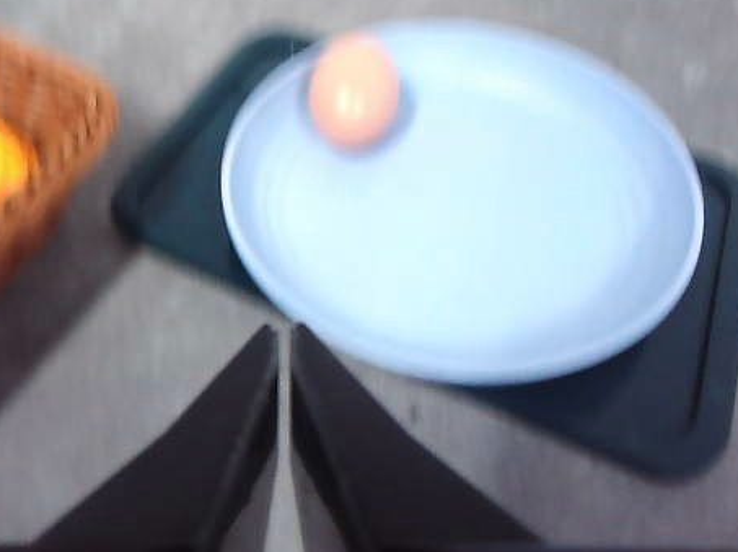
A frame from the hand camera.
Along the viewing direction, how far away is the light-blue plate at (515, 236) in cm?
Approximately 32.3 cm.
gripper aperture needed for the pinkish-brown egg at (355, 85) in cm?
Approximately 4.1 cm.
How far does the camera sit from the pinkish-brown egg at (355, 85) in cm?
Approximately 34.0 cm.
